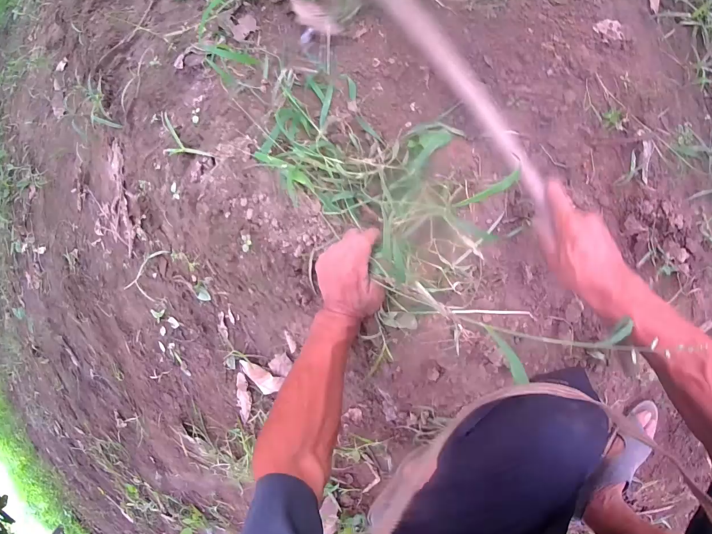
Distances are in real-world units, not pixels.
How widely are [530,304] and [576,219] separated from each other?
19.4 centimetres

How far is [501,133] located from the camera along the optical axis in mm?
371

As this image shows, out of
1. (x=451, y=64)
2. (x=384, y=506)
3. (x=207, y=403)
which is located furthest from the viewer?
(x=207, y=403)

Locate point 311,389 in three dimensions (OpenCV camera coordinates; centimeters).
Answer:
(-5.3, 13.3, 37.2)

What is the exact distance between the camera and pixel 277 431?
32.7 cm

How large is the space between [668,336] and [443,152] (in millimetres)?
359

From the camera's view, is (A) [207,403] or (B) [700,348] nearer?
(B) [700,348]

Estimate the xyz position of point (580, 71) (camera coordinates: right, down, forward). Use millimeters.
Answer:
(294, -276, 357)

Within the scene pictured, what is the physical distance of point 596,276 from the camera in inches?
11.16

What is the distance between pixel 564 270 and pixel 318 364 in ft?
0.962

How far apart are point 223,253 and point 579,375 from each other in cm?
50.6

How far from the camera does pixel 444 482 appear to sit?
324 millimetres

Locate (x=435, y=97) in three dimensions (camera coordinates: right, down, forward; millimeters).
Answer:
(101, -236, 438)

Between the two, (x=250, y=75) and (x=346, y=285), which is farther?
(x=250, y=75)

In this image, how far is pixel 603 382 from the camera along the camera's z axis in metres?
0.461

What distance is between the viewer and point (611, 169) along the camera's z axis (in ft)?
1.278

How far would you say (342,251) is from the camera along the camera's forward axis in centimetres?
42.9

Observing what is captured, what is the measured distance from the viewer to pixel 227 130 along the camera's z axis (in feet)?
1.557

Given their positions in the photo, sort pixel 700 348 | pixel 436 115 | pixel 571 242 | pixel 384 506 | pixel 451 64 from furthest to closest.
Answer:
pixel 384 506, pixel 436 115, pixel 451 64, pixel 571 242, pixel 700 348

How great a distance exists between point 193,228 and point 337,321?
0.271 meters

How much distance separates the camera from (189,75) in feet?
1.643

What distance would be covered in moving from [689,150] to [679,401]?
15.91 inches
